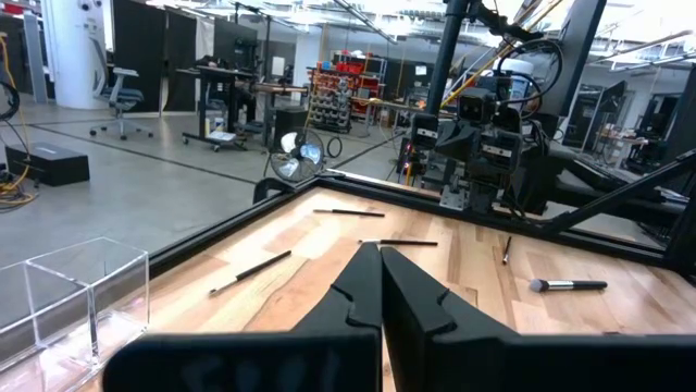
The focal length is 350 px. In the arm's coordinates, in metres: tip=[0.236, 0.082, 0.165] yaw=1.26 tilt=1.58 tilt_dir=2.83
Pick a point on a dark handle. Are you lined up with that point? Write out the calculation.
Dark handle: pixel (284, 255)
Spot straight below the gripper: below the image
Gap right in the image ≈ -0.066 m
Gap up in the image ≈ 0.255 m
Image right, in the arm's axes = (cos(yaw), sin(yaw)) = (cos(1.26), sin(1.26)) = (0.306, 0.952)
Image up, in the arm's axes = (-sin(yaw), cos(yaw)) = (-0.952, 0.306)
Move = gap right * image right + gap up * image up = -0.066 * (0.306, 0.952) + 0.255 * (-0.952, 0.306) = (-0.263, 0.015) m
New position = tip + move = (0.236, 0.082) + (-0.263, 0.015) = (-0.027, 0.097) m
Length of the move = sqrt((-0.263)^2 + 0.015^2) = 0.263 m
Lined up (within 0.02 m)? 0.263 >= 0.02, so no
